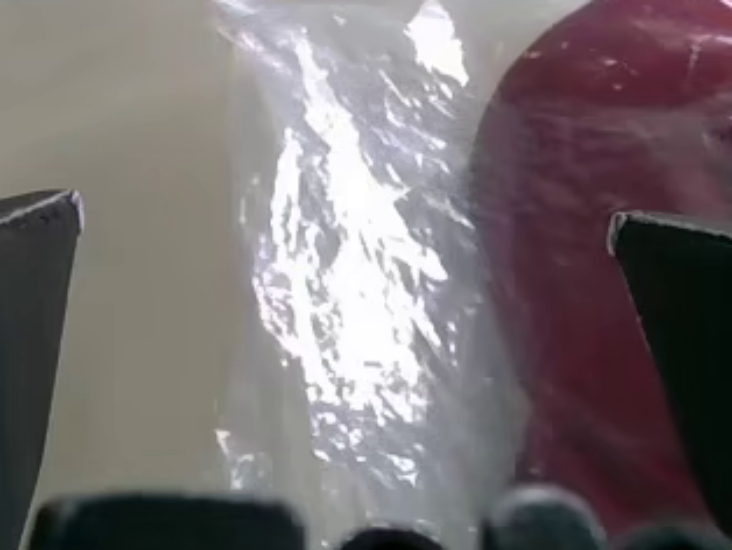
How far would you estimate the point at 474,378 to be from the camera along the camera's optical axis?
0.688 ft

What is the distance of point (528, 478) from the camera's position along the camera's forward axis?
0.626 feet

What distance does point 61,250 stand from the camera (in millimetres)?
94

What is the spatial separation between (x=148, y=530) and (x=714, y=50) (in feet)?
0.703

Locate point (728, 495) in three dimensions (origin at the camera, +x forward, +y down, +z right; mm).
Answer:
(86, 19, 32)

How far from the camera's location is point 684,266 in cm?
9.3

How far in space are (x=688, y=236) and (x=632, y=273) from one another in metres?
0.014

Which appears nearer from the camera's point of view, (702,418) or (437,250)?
(702,418)

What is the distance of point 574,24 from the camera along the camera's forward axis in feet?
0.822

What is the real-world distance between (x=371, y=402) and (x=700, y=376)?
5.03 inches

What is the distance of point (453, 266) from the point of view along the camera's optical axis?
23.2cm

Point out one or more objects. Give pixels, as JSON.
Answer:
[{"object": "cap", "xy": [712, 171]}]

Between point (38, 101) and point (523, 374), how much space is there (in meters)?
0.270

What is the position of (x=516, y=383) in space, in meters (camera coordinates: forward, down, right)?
(0.205, 0.023, 0.032)

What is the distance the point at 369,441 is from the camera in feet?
0.681

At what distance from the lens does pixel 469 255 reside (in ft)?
0.761
